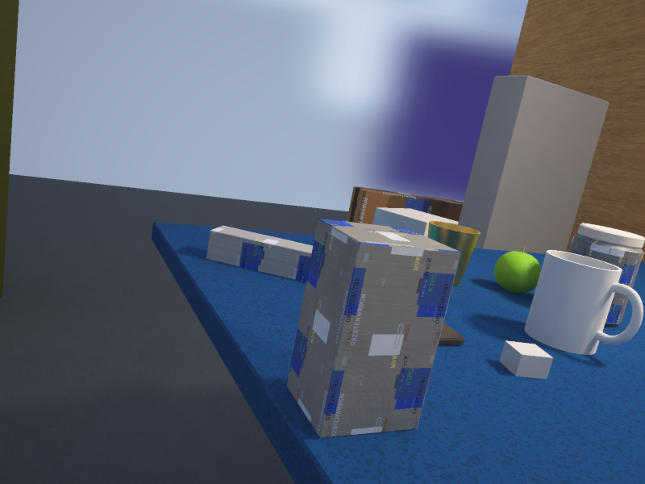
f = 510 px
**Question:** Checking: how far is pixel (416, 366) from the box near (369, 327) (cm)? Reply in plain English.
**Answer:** 5.0 cm

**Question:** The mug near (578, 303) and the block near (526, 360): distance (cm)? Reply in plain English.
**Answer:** About 13.1 cm, straight-line.

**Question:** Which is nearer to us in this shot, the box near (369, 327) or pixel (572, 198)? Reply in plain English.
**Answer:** Pretty sure it's the box near (369, 327).

